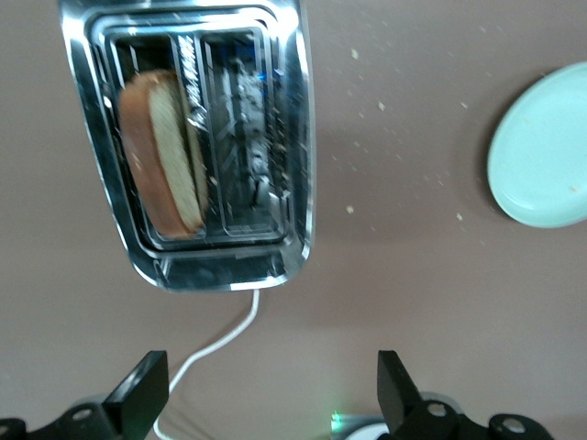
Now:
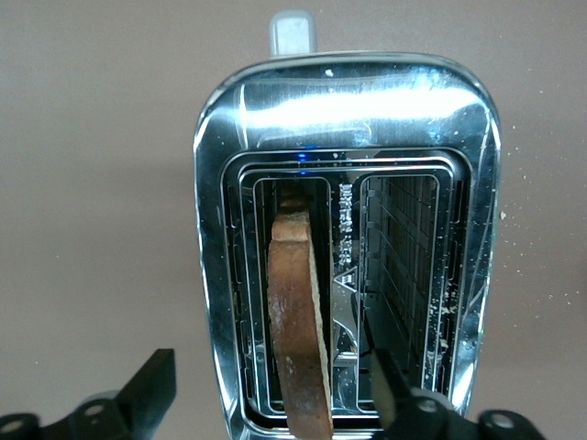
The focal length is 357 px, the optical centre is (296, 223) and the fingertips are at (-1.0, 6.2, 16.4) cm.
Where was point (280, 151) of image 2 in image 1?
[128, 10]
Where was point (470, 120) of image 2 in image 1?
out of view
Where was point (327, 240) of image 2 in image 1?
[180, 88]
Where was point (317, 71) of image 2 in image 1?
out of view
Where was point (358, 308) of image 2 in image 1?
[212, 145]
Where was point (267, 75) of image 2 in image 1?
out of view
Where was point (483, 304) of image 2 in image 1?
[311, 141]
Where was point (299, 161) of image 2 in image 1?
[146, 20]
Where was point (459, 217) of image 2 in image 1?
[276, 65]
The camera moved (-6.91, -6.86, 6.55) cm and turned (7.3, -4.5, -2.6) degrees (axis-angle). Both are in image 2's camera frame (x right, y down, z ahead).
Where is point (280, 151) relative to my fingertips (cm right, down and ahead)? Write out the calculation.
Match in image 1: (128, 10)
Lens distortion: small
With the camera's turn undone = (128, 10) rotated by (-7.3, 4.5, 2.6) degrees = (178, 67)
Parallax in x = 178 - 280 = -102 px
Pixels from centre = 178 - 296 = -118 px
Depth = (focal length · move right - pixels from centre · move ahead) / parallax = (357 · (-6.91) - (-118) · 6.55) / (-102) = (-2466.87 - (-772.9)) / (-102) = -1693.97 / (-102) = 16.6 cm
Right of the camera = (x - centre x) · depth / focal length = (280 - 296) · 16.6 / 357 = -0.7 cm
Down from the camera = (y - centre y) · depth / focal length = (151 - 223) · 16.6 / 357 = -3.3 cm
From the fingertips = (right, down, depth) - fingertips = (-0.7, -3.3, 16.6) - (-1.0, 6.2, 16.4) = (0.3, -9.5, 0.2) cm
Is that point where the fingertips would close? no
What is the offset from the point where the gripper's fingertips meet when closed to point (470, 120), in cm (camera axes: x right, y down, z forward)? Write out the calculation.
Match in image 1: out of view, so can't triangulate
Depth ≈ 16.0 cm
Right of the camera = (x - centre x) · depth / focal length = (470 - 296) · 16.0 / 357 = 7.8 cm
Down from the camera = (y - centre y) · depth / focal length = (120 - 223) · 16.0 / 357 = -4.6 cm
From the fingertips = (right, down, depth) - fingertips = (7.8, -4.6, 16.0) - (-1.0, 6.2, 16.4) = (8.8, -10.8, -0.4) cm
Is that point where the fingertips would close? no
